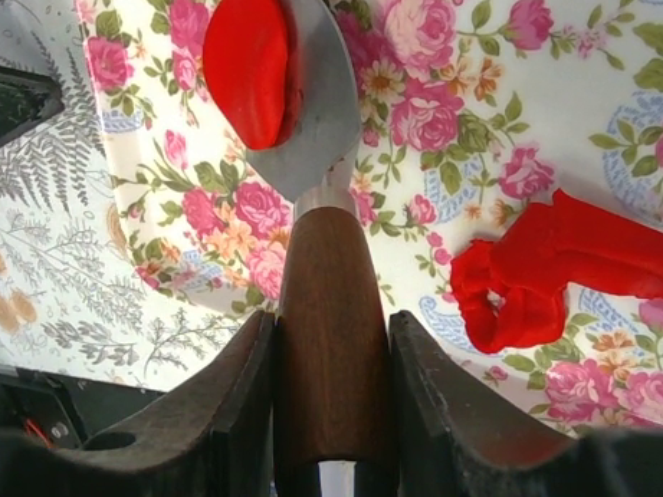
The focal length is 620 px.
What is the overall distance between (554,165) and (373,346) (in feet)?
0.38

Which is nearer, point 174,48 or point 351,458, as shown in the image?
point 351,458

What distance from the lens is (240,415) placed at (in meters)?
0.09

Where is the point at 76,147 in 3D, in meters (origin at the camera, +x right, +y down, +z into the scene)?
(-0.145, -0.058, 0.354)

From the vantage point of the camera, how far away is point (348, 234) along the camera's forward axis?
161mm

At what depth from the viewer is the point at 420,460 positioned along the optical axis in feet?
0.26

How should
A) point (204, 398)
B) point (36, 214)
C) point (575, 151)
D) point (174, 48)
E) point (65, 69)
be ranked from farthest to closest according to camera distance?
point (36, 214) → point (65, 69) → point (174, 48) → point (575, 151) → point (204, 398)

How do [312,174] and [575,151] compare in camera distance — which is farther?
[312,174]

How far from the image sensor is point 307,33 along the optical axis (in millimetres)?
221

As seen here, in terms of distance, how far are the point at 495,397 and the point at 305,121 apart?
0.528 feet

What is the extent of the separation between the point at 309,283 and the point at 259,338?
25 millimetres

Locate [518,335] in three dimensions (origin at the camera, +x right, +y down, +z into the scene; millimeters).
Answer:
(68, 32, 225)

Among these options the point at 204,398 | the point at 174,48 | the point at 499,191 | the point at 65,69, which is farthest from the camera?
the point at 65,69

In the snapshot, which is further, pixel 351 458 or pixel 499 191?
pixel 499 191

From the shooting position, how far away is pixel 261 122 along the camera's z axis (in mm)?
241

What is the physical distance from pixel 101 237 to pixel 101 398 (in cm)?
15.8

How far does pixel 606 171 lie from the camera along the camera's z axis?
0.20m

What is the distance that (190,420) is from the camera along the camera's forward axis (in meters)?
0.08

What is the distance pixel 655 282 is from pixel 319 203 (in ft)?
0.36

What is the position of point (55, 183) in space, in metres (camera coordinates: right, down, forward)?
(-0.169, -0.040, 0.381)

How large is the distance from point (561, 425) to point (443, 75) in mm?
148

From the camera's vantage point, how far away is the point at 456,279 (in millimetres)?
237

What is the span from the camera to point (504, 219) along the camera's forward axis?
227mm
